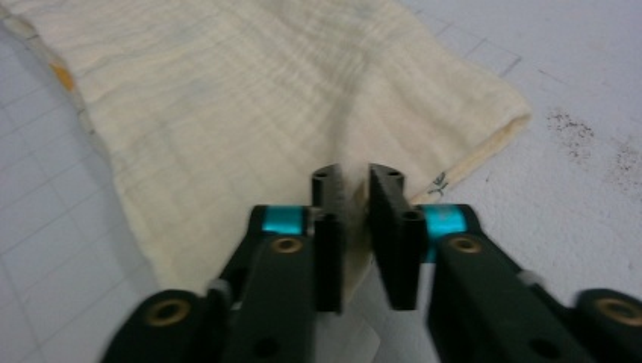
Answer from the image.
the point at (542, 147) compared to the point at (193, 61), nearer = point at (542, 147)
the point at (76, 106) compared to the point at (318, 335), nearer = point at (318, 335)
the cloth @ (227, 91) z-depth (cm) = 14.3
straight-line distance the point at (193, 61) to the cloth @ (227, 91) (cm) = 3.2
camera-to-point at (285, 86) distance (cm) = 14.2
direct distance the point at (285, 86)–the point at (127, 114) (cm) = 6.5
